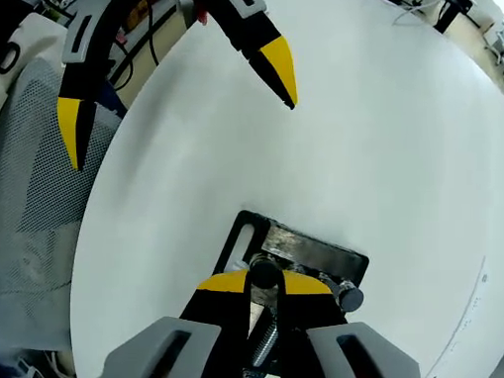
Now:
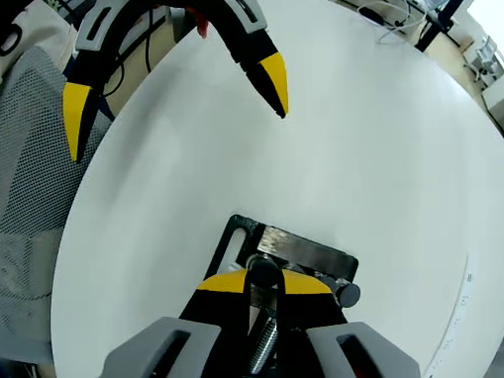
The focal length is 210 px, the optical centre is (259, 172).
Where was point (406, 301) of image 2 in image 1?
[415, 300]
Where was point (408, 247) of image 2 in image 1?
[421, 245]
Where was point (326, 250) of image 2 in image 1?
[332, 252]
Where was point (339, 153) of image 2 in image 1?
[352, 146]
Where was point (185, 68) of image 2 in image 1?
[191, 61]
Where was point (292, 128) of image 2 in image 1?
[303, 120]
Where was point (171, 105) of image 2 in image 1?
[178, 100]
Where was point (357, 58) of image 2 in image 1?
[372, 42]
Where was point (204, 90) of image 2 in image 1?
[211, 83]
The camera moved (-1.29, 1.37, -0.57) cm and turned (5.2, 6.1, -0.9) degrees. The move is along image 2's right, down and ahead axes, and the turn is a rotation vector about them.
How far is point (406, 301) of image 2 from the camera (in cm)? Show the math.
In image 1: (415, 300)
Lens distortion: too large to triangulate
Estimated depth: about 17.8 cm
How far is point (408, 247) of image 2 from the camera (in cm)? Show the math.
In image 1: (421, 245)
Lens distortion: too large to triangulate
Estimated depth: about 20.0 cm
